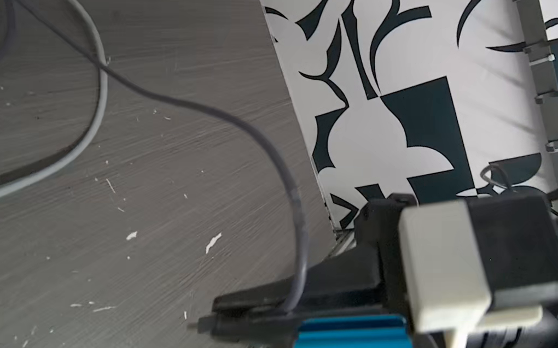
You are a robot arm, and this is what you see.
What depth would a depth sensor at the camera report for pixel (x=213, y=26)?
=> 60.8 cm
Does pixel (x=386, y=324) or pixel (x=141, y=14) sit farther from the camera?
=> pixel (x=141, y=14)
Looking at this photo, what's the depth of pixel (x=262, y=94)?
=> 67.7 cm
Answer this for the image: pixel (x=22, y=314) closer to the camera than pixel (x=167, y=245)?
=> yes
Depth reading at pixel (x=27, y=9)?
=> 41.1 cm
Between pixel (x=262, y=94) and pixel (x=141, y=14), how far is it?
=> 23.2 cm
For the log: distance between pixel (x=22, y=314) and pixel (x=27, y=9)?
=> 27.4 cm
